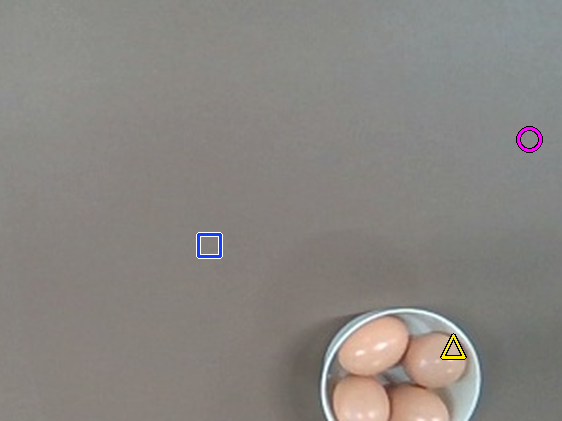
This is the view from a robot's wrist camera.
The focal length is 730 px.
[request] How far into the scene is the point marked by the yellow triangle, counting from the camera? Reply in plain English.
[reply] The scene depth at the point marked by the yellow triangle is 55cm.
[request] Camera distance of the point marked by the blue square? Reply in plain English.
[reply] The point marked by the blue square is at a depth of 56cm.
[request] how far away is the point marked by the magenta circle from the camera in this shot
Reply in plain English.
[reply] The scene depth at the point marked by the magenta circle is 59cm.
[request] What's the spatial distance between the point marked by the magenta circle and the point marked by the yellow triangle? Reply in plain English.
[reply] A straight line from the point marked by the magenta circle to the point marked by the yellow triangle would be 17cm long.
